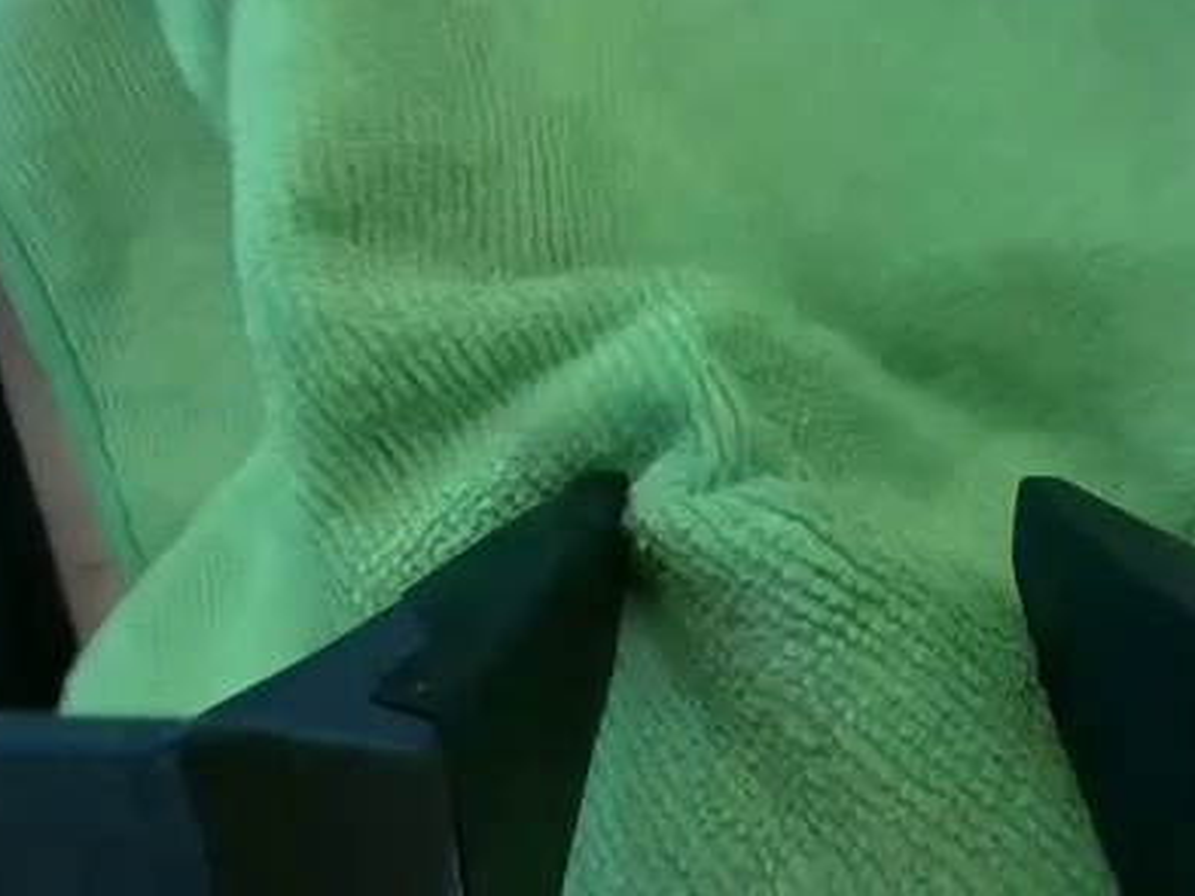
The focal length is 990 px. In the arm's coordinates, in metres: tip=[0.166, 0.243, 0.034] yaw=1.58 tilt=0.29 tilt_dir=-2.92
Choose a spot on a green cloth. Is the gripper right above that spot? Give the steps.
Green cloth: at (784, 153)
Where the gripper would land: (833, 527)
Error right in the image ≈ -0.007 m
Error up in the image ≈ 0.045 m
Image right, in the arm's axes = (cos(yaw), sin(yaw)) = (cos(1.58), sin(1.58)) = (-0.009, 1.000)
Image up, in the arm's axes = (-sin(yaw), cos(yaw)) = (-1.000, -0.009)
Move = error right * image right + error up * image up = -0.007 * (-0.009, 1.000) + 0.045 * (-1.000, -0.009) = (-0.045, -0.007) m
Target = tip + move = (0.166, 0.243) + (-0.045, -0.007) = (0.121, 0.236) m
Length of the move = sqrt((-0.045)^2 + (-0.007)^2) = 0.046 m
Lined up (within 0.02 m)? 0.046 >= 0.02, so no
